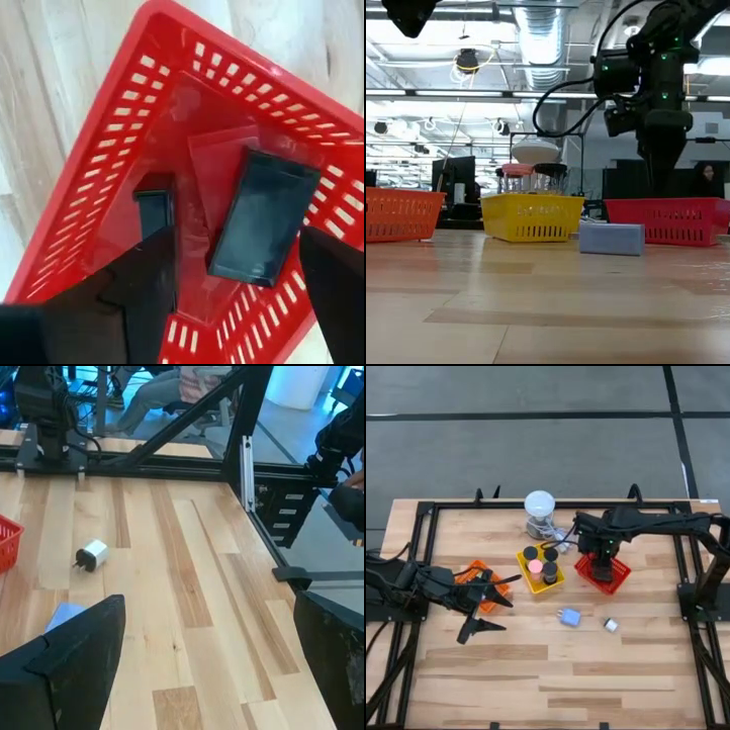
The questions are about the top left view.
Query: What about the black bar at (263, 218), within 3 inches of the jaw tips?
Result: Yes
